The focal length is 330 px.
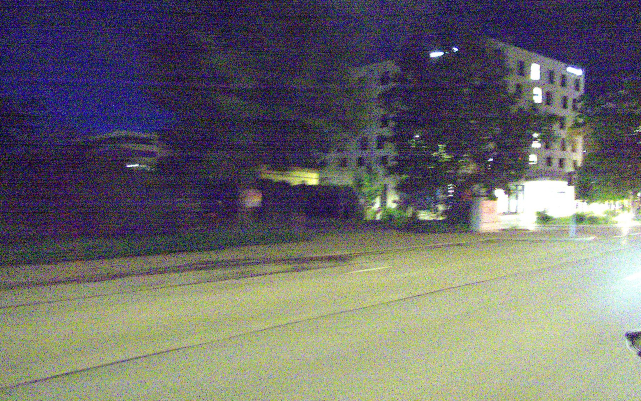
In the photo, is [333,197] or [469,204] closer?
[469,204]

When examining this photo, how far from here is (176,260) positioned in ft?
24.2

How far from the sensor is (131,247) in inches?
316

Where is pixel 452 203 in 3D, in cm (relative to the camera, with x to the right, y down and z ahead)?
(644, 3, 1639)

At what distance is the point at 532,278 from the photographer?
6427mm

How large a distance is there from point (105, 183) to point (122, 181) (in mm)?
410

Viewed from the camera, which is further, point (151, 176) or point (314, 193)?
point (314, 193)

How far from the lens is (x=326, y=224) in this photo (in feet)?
53.4

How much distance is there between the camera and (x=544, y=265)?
7.72 m

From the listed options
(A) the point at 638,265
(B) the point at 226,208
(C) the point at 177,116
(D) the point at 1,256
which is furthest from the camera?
(B) the point at 226,208

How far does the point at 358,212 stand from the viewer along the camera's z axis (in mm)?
27499

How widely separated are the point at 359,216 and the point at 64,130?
1856cm

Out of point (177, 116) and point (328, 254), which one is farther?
point (177, 116)

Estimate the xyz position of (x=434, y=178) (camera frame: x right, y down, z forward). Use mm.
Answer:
(6268, -1293, 18482)

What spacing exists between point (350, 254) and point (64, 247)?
6717 millimetres

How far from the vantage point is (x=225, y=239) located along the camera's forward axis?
940cm

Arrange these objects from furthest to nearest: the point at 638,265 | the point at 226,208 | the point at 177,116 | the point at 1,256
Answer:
1. the point at 226,208
2. the point at 177,116
3. the point at 638,265
4. the point at 1,256

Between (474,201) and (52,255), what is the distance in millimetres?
16337

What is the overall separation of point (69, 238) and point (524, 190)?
4835 centimetres

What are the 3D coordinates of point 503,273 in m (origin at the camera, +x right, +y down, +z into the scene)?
(3.81, 1.42, 6.93)

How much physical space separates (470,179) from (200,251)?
16.1 m

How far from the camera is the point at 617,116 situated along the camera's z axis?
31.1 m

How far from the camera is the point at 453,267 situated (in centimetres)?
730
